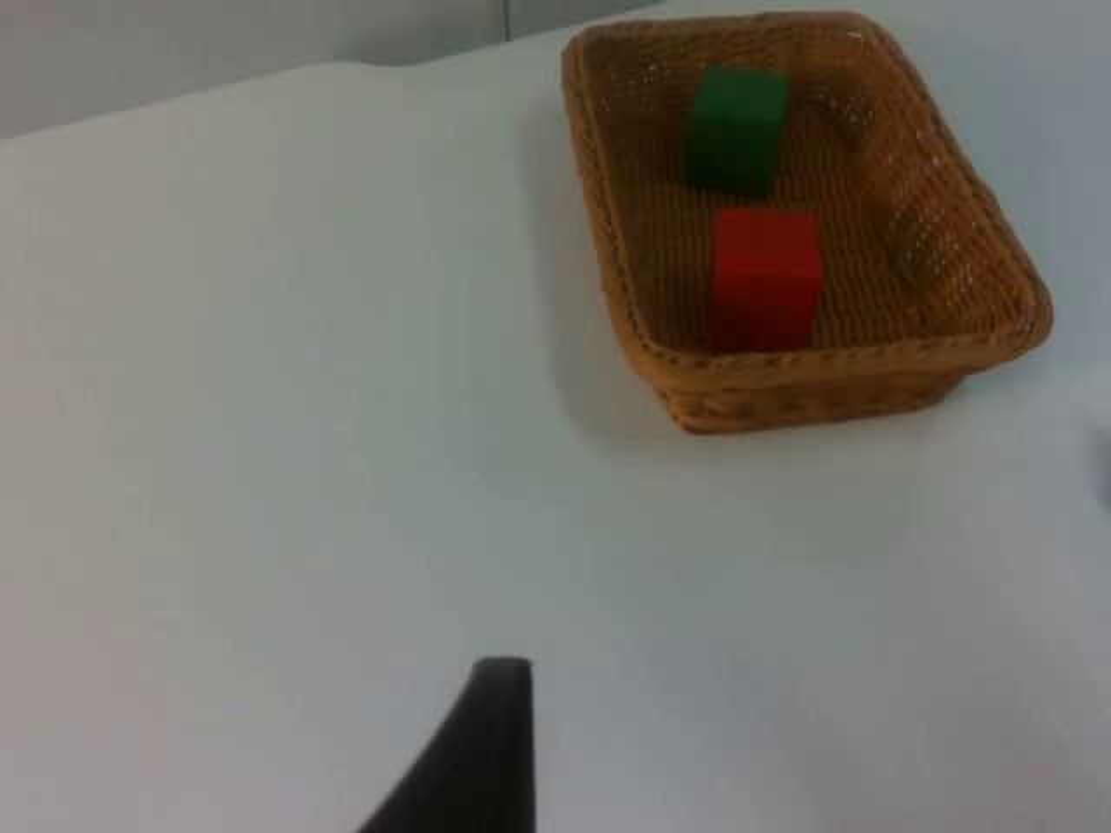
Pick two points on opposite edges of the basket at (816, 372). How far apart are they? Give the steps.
True span ≈ 20.0 cm
Edges: (595, 251), (976, 172)
Apparent span = √((976 − 595)² + (251 − 172)²) = 389 px
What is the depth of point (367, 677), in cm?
43.0
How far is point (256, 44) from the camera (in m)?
0.698
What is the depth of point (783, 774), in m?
0.404
